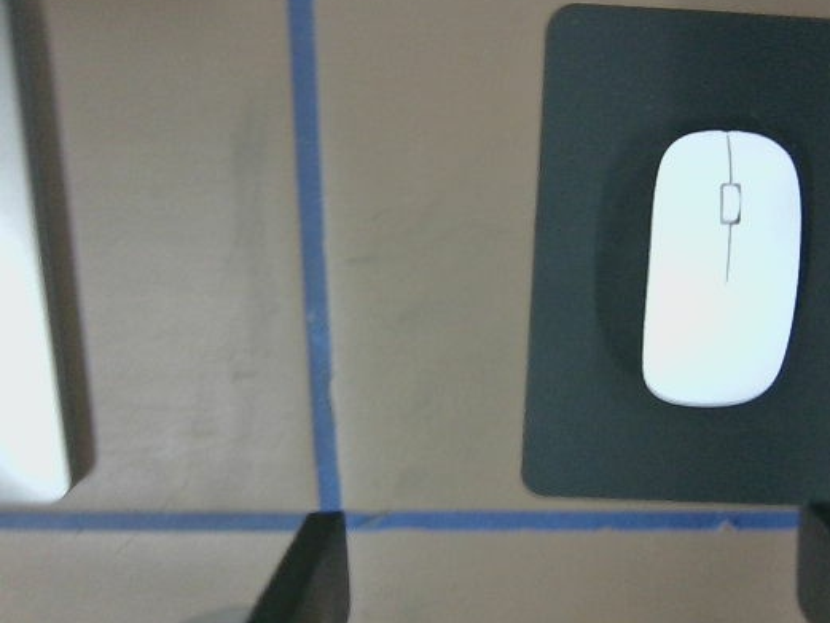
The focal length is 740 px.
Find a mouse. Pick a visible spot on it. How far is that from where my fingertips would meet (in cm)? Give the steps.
Where the fingertips would meet: at (568, 525), depth ≈ 16.0 cm
Mouse: at (724, 247), depth ≈ 28.3 cm
Ahead = object depth − fingertip depth = 28.3 − 16.0 = 12.3 cm
Right of the fingertips ≈ 6.9 cm
Down from the fingertips ≈ -6.2 cm
Distance = √(ahead² + right² + down²) = √(12.3² + 6.9² + (-6.2)²) = 15.4 cm
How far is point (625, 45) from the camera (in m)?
0.287
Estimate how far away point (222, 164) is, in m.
0.293
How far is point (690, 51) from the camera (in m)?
0.288
